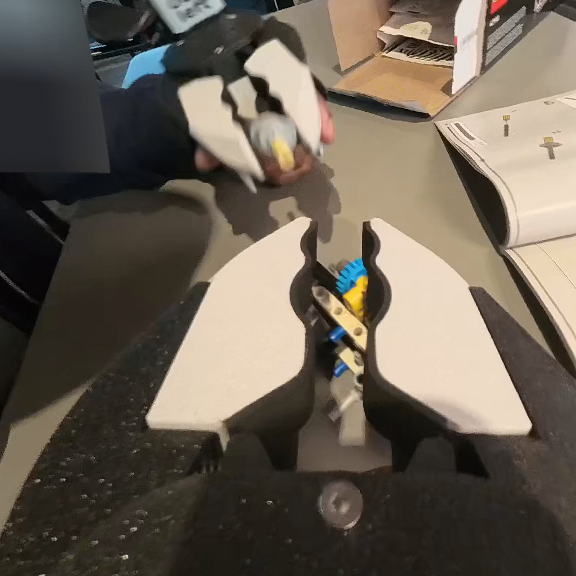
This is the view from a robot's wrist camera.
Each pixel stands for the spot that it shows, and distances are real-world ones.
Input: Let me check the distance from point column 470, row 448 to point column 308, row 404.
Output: About 3.3 centimeters.
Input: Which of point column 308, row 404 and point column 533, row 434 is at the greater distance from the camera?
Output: Point column 308, row 404.
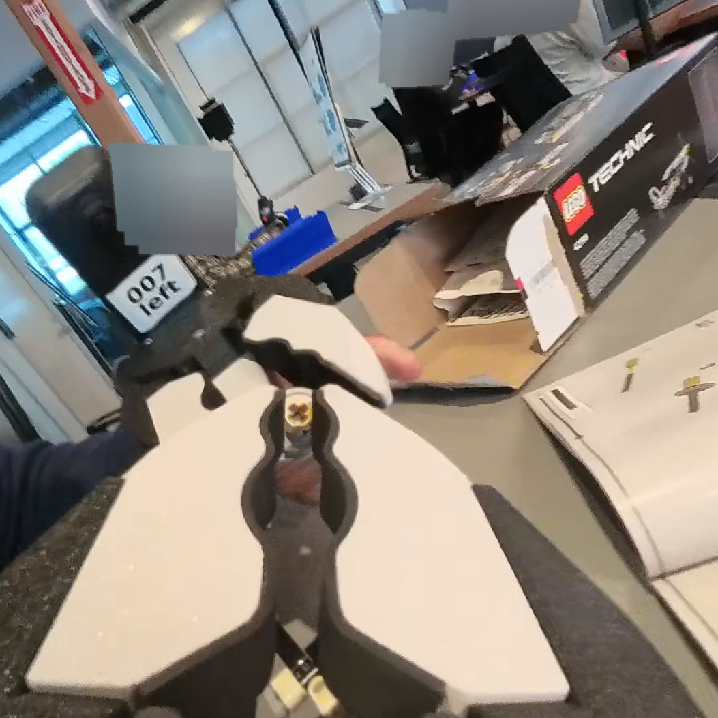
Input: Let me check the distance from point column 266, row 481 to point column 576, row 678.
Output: About 5.8 centimeters.
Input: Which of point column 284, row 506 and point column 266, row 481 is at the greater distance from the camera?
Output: Point column 284, row 506.
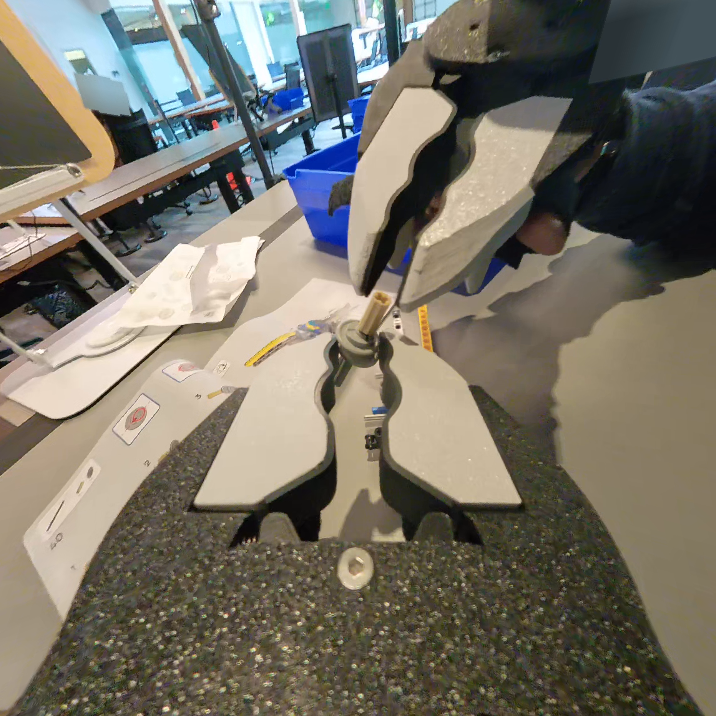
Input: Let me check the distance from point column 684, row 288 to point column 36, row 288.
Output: About 183.4 centimeters.
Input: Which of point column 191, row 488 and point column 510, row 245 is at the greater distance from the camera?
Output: Point column 510, row 245.
